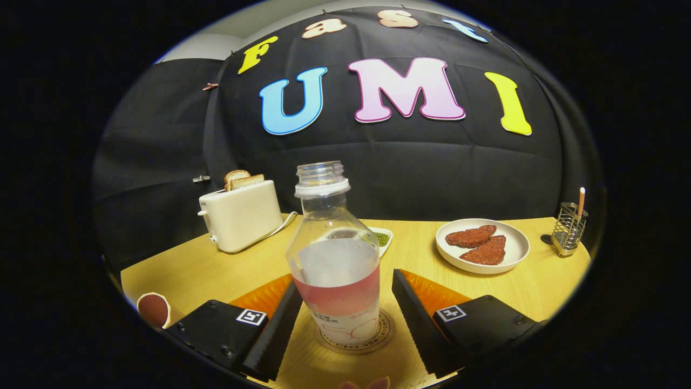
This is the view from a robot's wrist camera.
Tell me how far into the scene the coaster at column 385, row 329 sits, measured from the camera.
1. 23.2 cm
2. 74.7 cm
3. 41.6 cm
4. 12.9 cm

4

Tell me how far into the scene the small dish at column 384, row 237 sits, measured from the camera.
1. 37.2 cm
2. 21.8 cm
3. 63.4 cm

1

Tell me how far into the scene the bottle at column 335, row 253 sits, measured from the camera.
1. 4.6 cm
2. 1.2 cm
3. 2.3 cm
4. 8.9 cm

4

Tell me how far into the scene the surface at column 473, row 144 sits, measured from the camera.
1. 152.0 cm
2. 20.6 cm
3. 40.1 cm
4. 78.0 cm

3

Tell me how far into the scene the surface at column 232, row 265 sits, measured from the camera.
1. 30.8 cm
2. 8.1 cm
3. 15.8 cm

1

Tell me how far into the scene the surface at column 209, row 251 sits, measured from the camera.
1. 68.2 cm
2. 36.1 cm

2

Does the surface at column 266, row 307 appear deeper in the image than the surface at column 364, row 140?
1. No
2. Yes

1

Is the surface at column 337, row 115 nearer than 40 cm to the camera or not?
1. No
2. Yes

1

